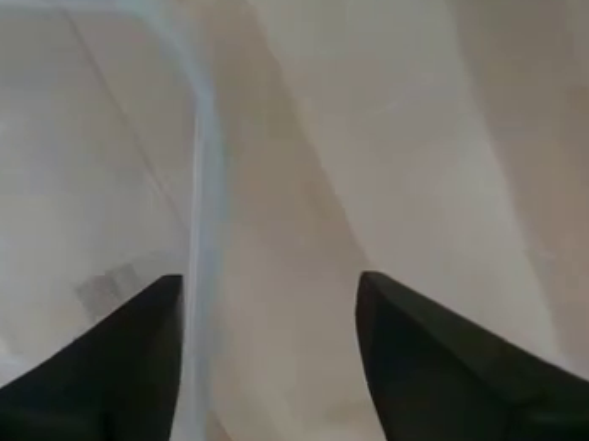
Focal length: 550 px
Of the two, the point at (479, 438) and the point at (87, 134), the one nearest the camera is the point at (479, 438).
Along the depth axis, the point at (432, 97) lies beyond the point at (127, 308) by 75 mm.
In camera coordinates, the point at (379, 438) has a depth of 213 mm.
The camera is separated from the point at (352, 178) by 169 mm.
